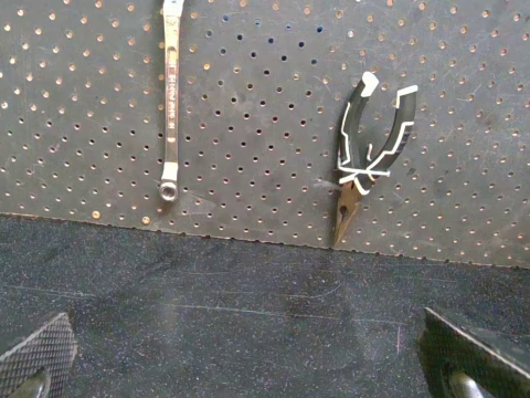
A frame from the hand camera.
<question>Is the wrench seen at (173,49) within a radius of 12 cm around the gripper fingertips?
Options: Yes | No</question>
<answer>No</answer>
<question>how much distance between gripper fingers and the pliers seen at (360,166)
Options: 26.2 cm | 14.7 cm</question>
<answer>26.2 cm</answer>
<question>Give the along-axis distance from the fingertip plane to the pegboard seen at (27,83).
Options: 24.8 cm | 15.3 cm</question>
<answer>24.8 cm</answer>
<question>Left/right offset of the pegboard seen at (27,83) with respect to the end effector?
Options: left 20.4 cm | right 20.4 cm</question>
<answer>left 20.4 cm</answer>
